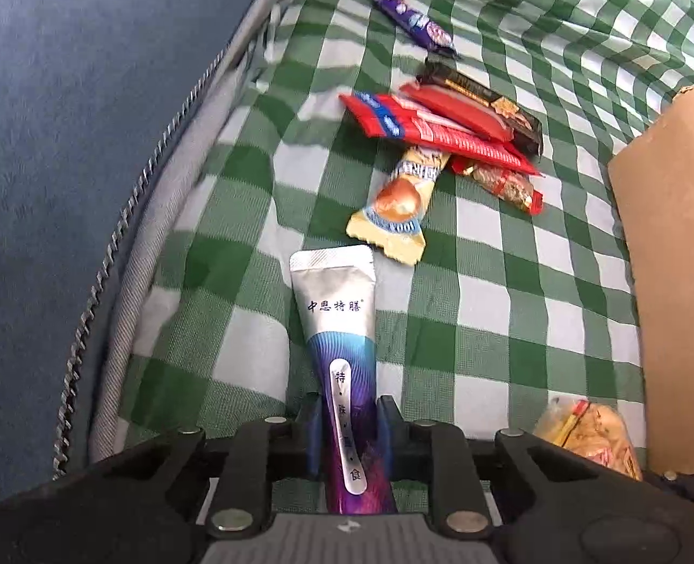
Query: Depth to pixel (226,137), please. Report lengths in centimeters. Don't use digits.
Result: nineteen centimetres
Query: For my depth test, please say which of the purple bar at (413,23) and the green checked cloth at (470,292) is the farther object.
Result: the purple bar
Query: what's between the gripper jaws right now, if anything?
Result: A slim sachet, white at the top and blue to purple lower down, is between the jaws.
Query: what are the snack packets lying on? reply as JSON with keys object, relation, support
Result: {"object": "snack packets", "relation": "on", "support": "green and white checked cloth"}
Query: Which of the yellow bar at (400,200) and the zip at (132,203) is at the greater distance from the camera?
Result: the yellow bar
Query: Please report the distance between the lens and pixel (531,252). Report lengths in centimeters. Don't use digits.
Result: twenty-four centimetres
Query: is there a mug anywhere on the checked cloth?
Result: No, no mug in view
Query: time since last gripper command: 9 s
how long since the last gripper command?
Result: 9 s
